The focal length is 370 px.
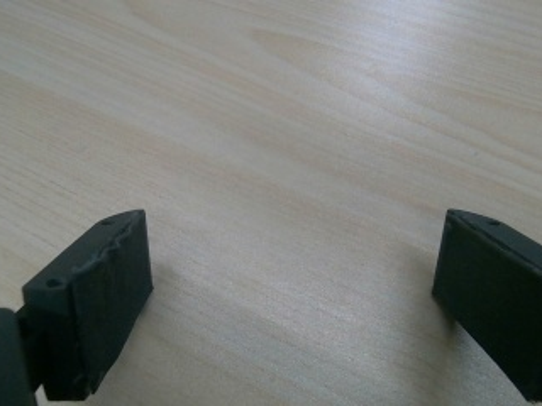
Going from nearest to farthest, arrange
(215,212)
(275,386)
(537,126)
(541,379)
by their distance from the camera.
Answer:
(541,379)
(275,386)
(215,212)
(537,126)

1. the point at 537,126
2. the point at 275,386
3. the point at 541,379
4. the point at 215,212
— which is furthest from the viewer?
the point at 537,126

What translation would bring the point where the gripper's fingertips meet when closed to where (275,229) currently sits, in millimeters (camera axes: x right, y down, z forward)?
(-4, 2, 2)

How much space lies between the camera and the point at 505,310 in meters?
0.07

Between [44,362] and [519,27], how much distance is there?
0.21m

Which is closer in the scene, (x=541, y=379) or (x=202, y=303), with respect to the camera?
(x=541, y=379)

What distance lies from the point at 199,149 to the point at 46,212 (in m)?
0.05

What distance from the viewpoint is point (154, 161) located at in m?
0.12

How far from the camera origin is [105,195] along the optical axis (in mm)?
118

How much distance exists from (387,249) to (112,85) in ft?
0.38

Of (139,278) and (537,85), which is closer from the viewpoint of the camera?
(139,278)

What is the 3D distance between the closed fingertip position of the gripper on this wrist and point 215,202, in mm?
24

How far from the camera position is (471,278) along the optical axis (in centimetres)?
7.9

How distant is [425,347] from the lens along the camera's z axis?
101 mm

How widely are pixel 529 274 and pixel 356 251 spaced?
0.167ft

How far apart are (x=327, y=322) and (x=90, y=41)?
0.14m

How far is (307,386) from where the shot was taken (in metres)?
0.10

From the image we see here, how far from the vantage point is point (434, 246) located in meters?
0.12

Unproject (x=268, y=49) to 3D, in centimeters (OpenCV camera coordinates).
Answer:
(-0.1, -6.3, 15.2)

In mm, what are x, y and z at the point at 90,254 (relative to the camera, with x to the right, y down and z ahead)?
(-33, 10, 67)

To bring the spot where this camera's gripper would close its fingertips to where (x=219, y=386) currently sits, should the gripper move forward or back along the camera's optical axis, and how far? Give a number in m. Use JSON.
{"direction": "back", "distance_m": 0.019}

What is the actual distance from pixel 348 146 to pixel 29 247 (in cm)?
10.8

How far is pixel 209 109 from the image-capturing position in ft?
0.45

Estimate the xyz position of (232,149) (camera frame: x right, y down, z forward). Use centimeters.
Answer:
(-1.3, -1.9, 12.8)

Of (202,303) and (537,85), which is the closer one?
(202,303)

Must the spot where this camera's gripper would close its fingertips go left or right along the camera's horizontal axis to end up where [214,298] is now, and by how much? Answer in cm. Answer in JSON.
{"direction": "left", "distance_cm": 2.1}

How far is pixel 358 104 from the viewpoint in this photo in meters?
0.14
